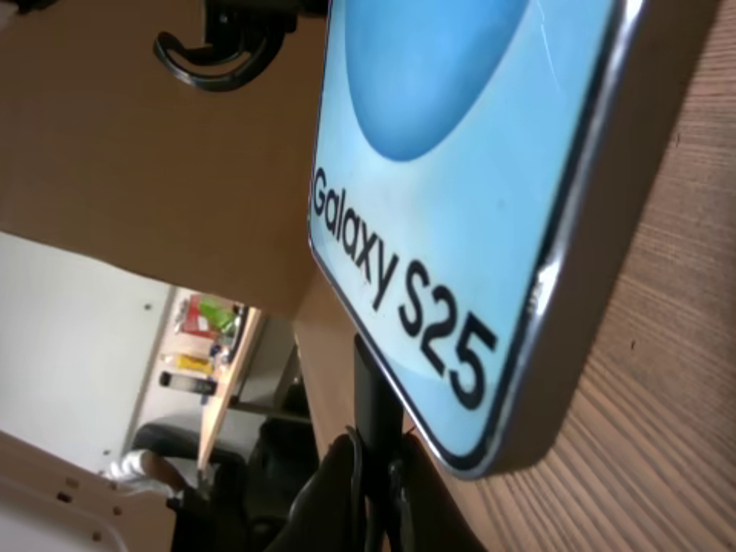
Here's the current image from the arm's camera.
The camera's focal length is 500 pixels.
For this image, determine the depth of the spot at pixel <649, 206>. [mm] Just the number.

232

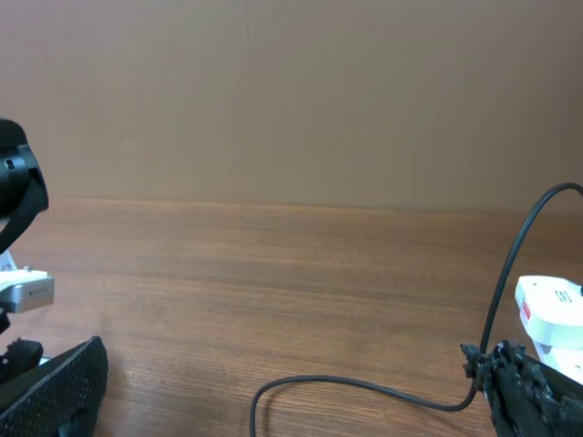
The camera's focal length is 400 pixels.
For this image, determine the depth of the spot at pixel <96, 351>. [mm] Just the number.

92

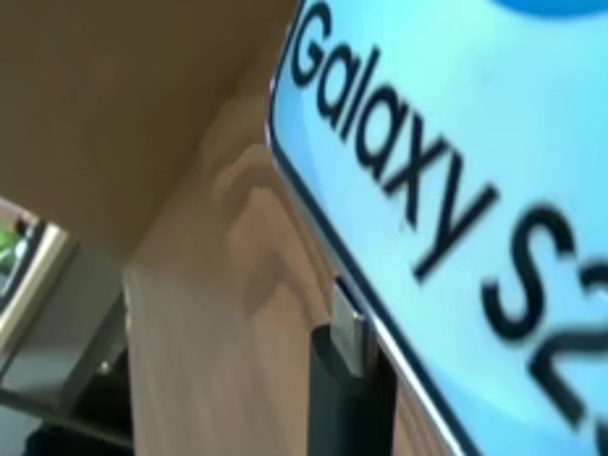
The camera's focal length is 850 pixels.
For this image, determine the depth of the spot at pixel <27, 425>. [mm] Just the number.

2114

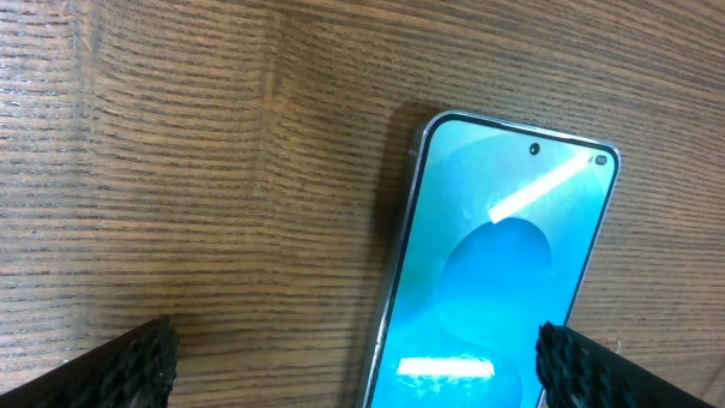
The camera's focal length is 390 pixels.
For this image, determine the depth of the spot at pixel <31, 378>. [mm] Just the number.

90

